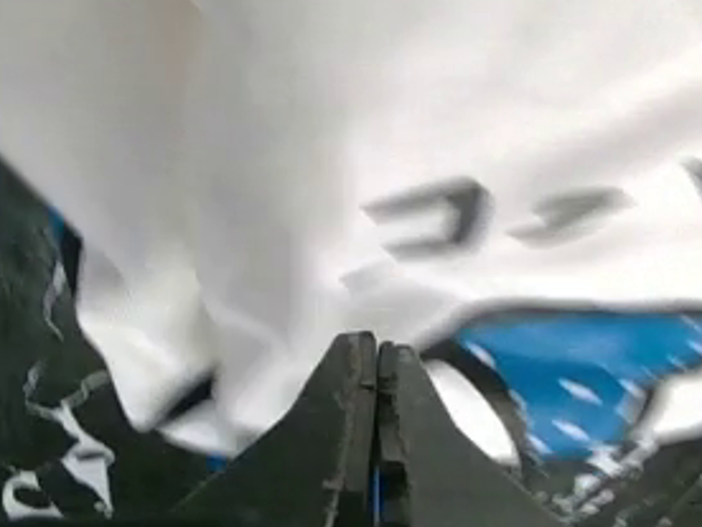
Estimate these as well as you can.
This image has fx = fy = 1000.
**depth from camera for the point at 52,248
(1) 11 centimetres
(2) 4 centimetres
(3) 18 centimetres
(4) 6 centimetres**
3

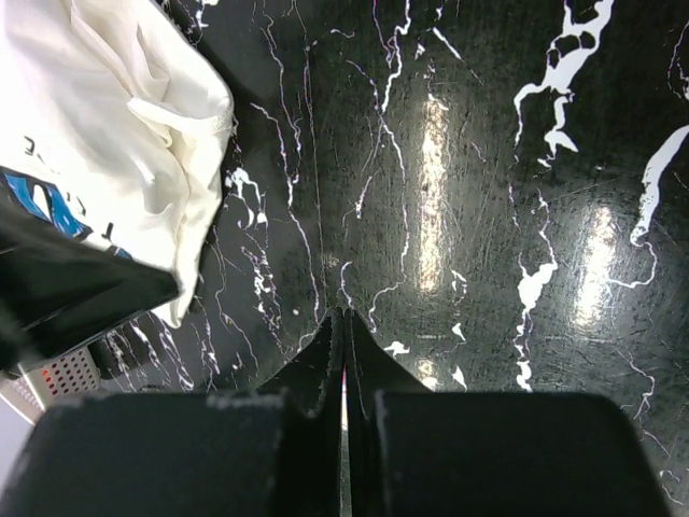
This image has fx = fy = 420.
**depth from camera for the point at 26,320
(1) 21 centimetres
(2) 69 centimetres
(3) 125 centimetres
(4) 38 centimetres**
1

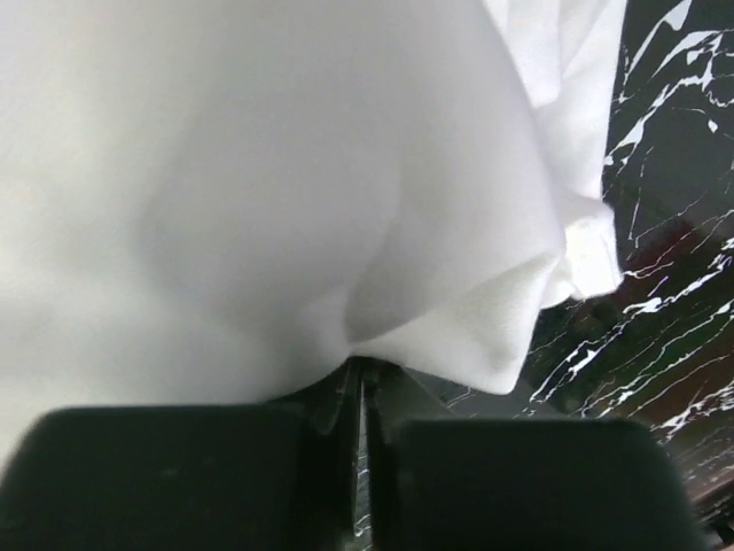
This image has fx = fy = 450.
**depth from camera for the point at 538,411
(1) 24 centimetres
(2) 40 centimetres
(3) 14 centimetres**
1

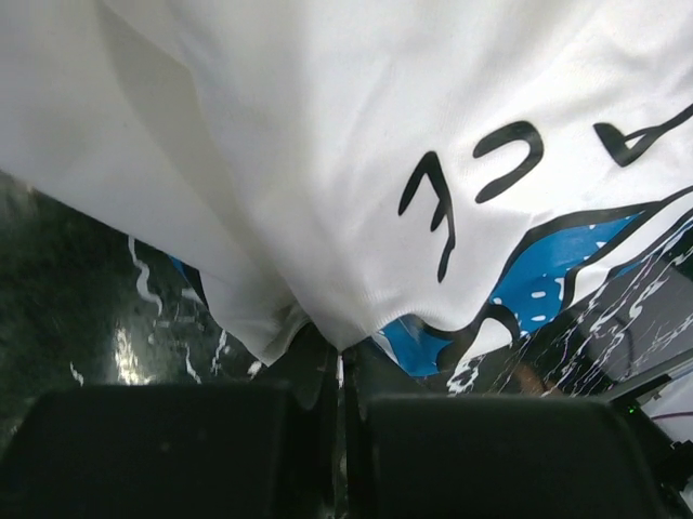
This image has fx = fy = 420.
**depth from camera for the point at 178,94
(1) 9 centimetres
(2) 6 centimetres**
1

